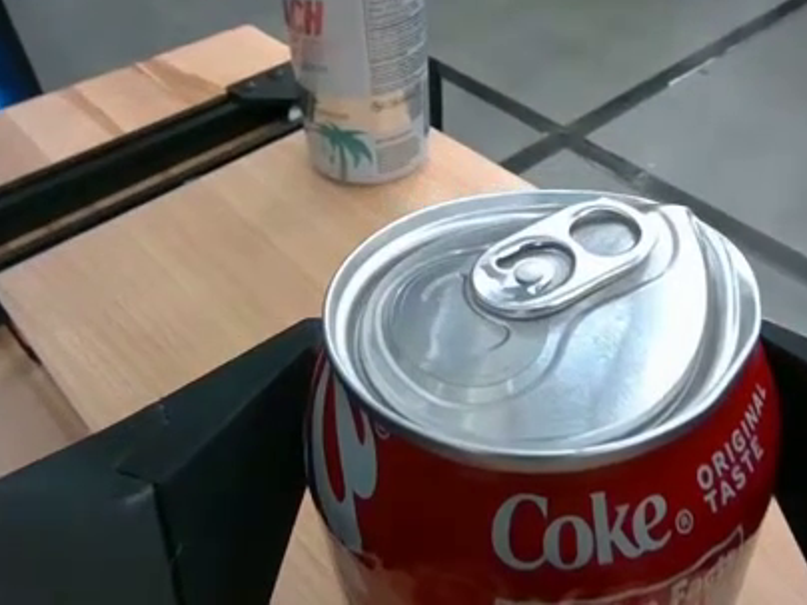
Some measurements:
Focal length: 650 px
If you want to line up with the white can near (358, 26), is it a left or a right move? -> Left.
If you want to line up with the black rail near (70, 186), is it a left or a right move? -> Left.
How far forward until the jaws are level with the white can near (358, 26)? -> 15.7 cm from the fingertips.
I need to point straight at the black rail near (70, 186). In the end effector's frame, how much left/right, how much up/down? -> Go 22.6 cm to the left and 3.5 cm down.
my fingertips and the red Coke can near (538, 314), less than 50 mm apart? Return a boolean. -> true
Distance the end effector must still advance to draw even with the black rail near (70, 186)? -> It's 22.8 cm.
